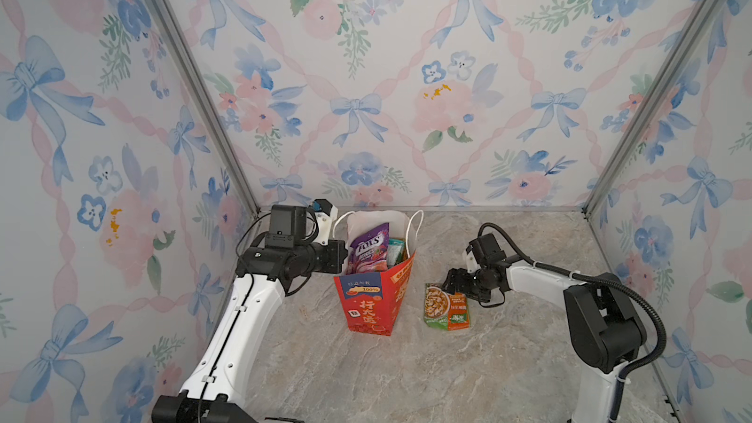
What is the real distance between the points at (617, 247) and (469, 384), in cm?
66.8
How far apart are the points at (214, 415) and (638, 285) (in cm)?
110.3
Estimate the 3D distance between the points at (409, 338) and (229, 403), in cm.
57.7
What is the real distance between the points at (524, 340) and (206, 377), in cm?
76.7
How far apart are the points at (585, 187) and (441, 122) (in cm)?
56.7
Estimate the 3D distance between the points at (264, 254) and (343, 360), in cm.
45.3
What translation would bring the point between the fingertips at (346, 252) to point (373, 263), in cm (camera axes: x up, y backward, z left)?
-2.6, -2.5, -5.9
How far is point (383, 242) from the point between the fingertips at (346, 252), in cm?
9.3
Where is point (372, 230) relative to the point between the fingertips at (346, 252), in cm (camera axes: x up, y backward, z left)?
5.3, -7.8, -5.3
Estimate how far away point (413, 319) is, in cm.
96.7
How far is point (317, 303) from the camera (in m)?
0.994
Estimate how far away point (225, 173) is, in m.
1.093
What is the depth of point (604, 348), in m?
0.521
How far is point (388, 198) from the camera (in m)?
1.238
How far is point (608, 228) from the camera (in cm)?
118.0
